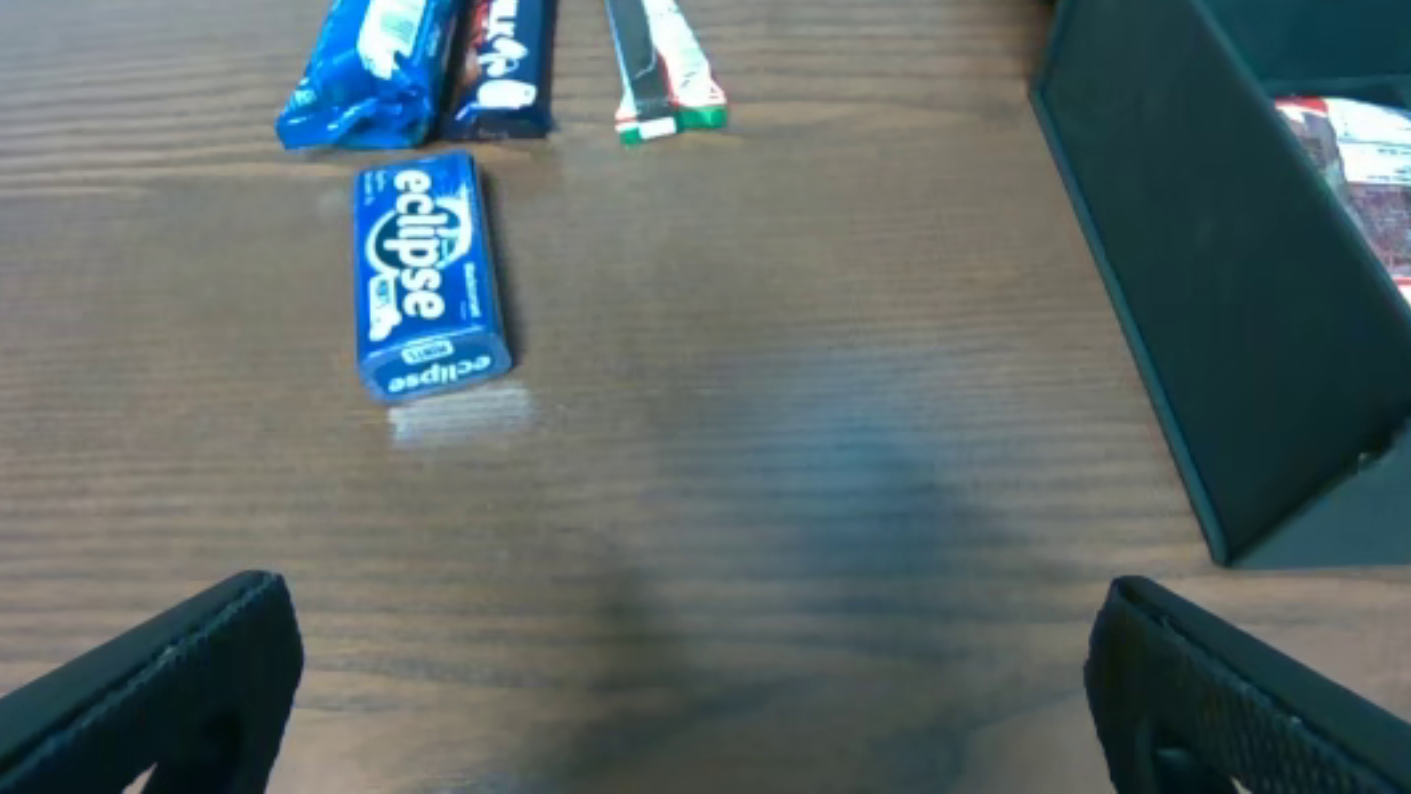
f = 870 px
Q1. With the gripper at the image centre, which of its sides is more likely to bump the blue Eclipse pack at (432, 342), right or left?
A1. left

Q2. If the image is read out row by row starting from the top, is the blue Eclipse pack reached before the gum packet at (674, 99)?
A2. no

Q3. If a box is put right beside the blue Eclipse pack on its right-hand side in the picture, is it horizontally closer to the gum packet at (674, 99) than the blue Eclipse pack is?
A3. yes

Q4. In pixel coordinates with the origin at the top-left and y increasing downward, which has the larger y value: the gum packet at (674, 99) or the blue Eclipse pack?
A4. the blue Eclipse pack

